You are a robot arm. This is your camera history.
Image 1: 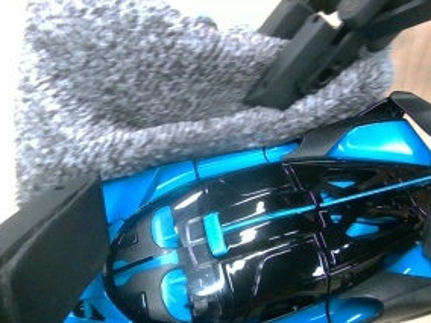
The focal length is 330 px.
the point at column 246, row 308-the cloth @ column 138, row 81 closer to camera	The point at column 246, row 308.
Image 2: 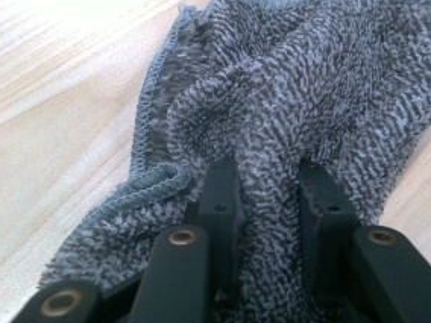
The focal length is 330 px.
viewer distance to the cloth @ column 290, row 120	4 inches.
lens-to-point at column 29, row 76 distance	5 inches.
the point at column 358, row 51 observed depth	4 inches.
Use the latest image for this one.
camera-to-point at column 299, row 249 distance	3 inches.
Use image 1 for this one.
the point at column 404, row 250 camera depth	4 inches.
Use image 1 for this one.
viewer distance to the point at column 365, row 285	3 inches.
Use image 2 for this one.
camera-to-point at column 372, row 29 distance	4 inches.
